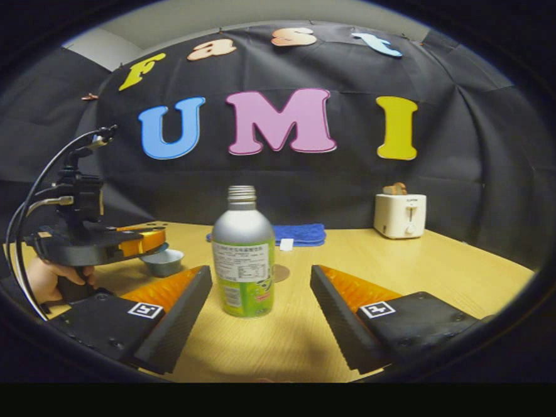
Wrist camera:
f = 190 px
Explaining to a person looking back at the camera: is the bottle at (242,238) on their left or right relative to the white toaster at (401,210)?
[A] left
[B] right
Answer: [B] right
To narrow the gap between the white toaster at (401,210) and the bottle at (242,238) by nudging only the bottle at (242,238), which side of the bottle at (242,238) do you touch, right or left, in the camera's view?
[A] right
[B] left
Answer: [B] left
